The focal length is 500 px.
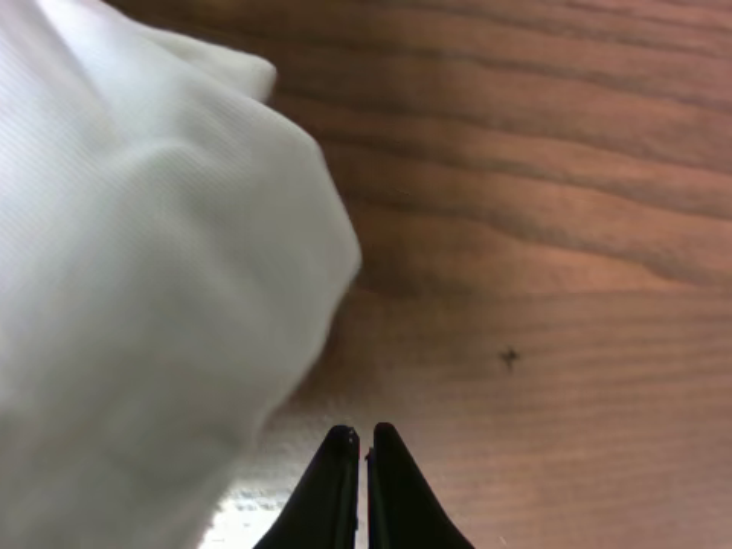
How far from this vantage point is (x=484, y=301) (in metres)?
0.134

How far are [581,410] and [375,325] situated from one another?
0.215 feet

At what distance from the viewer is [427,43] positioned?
0.426 feet

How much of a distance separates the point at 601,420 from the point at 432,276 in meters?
0.066

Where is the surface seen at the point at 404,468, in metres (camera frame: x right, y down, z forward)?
(0.006, 0.029, 0.075)

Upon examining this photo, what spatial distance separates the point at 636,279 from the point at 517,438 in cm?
5.8

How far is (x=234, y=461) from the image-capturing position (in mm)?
119

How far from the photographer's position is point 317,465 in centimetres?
7.6

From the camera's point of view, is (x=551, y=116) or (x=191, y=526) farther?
(x=551, y=116)

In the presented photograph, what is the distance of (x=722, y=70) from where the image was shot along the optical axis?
152 millimetres

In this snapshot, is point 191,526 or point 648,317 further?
point 648,317

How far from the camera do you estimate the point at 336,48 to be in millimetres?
124

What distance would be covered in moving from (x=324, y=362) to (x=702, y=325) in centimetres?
11.6

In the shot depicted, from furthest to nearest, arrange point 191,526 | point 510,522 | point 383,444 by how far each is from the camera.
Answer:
point 510,522, point 191,526, point 383,444

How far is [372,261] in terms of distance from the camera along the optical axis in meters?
0.127

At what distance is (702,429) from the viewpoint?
15.1 cm

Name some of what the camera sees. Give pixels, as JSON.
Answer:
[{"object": "white garment", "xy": [61, 260]}]

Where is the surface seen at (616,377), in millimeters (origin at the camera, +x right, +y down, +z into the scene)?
(72, 30, 144)
